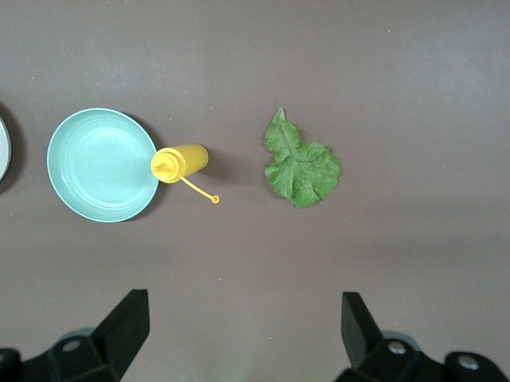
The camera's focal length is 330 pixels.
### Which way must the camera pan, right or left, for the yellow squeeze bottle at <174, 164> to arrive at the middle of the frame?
left

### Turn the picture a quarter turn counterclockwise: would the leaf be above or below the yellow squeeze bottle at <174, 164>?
above

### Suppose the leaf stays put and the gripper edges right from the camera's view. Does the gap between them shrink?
yes

